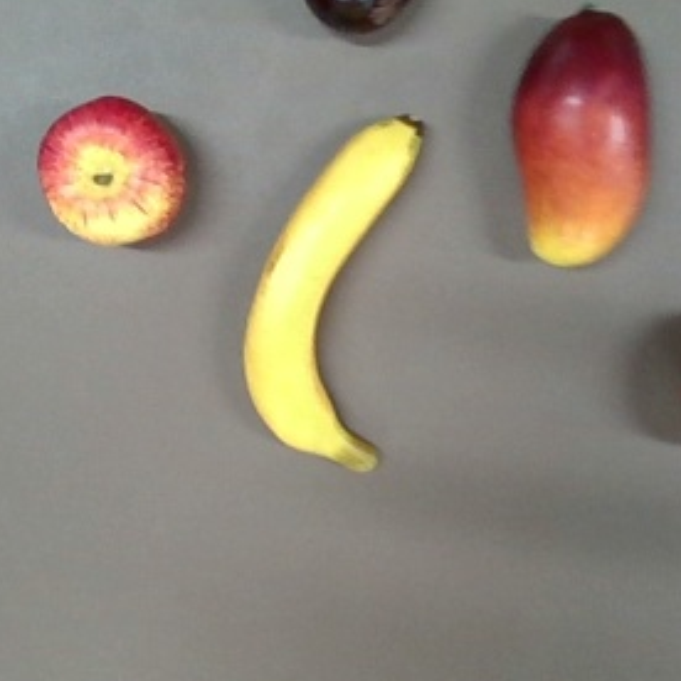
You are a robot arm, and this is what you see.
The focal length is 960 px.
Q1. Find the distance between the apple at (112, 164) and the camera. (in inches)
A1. 18.2 inches

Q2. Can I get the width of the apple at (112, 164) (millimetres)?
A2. 69 millimetres

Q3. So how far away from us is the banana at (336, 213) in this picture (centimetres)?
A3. 48.5 centimetres

